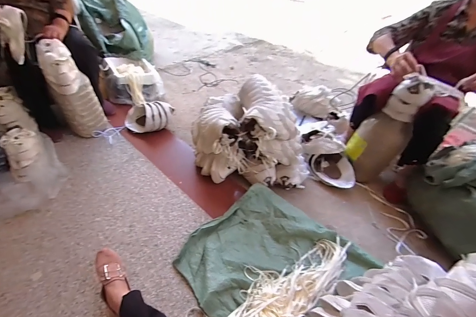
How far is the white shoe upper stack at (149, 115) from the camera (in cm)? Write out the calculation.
Endpoints: (125, 119), (173, 113)
Physical size: about 26.6 cm
Size in the image = sqrt((173 - 125)^2 + (119 - 113)^2) = 48 px
Focal length: about 240 px
Depth = focal length * physical size / size in the image = 240 * 26.6 / 48 = 133.0 cm
